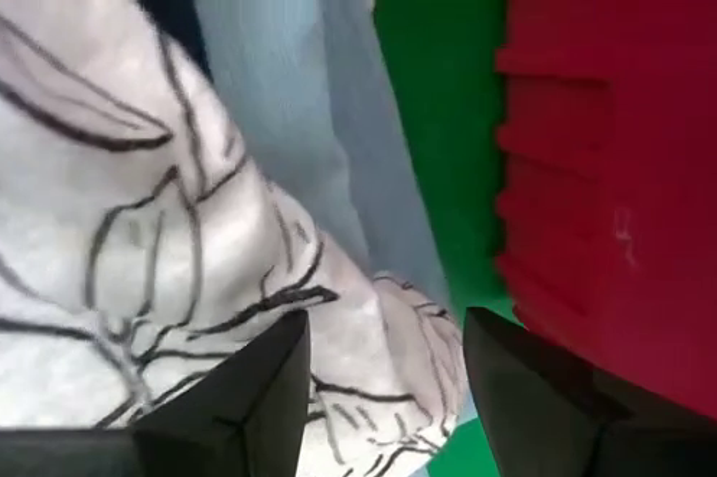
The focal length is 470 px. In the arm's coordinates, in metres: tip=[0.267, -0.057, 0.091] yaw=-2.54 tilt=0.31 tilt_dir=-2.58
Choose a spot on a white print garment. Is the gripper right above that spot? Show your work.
White print garment: pixel (97, 247)
Where the gripper would land: (377, 333)
Gap right in the image ≈ -0.056 m
Gap up in the image ≈ 0.030 m
Image right, in the arm's axes = (cos(yaw), sin(yaw)) = (cos(-2.54), sin(-2.54)) = (-0.824, -0.566)
Image up, in the arm's axes = (-sin(yaw), cos(yaw)) = (0.566, -0.824)
Move = gap right · image right + gap up · image up = -0.056 · (-0.824, -0.566) + 0.030 · (0.566, -0.824) = (0.063, 0.007) m
Goal = tip + move = (0.267, -0.057) + (0.063, 0.007) = (0.330, -0.050) m
Distance to move = √(0.063² + 0.007²) = 0.063 m
Lined up (within 0.02 m)? 0.063 ≥ 0.02, so no
